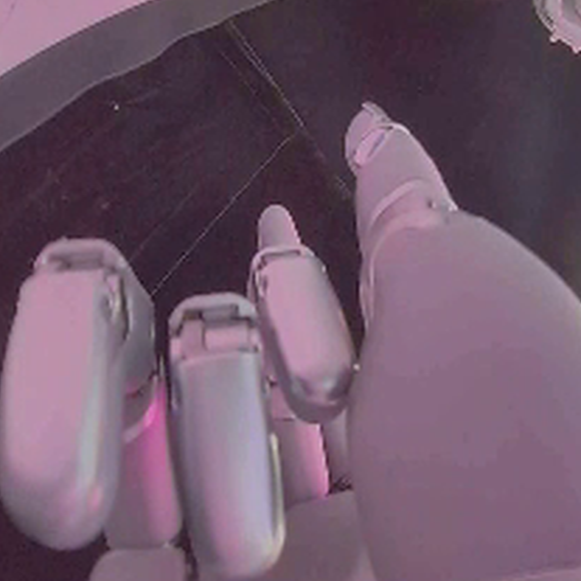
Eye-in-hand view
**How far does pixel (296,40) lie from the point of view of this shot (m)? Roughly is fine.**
around 0.87 metres

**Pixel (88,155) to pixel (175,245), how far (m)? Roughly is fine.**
around 0.23 metres

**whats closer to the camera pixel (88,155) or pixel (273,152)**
pixel (88,155)

